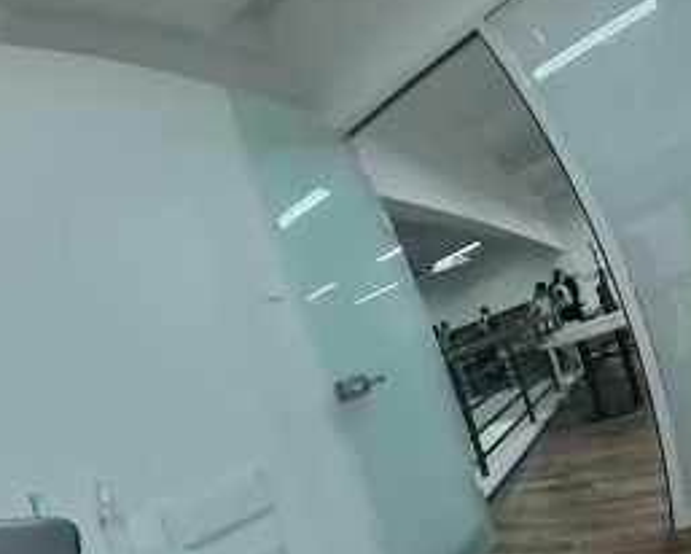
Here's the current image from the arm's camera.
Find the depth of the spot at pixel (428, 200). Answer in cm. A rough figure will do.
278
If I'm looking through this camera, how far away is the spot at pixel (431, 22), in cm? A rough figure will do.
196
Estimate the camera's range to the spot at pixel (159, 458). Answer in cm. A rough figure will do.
88
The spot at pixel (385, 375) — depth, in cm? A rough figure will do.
157
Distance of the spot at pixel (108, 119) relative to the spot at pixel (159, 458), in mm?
1151
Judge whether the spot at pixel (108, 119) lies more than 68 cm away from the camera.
yep
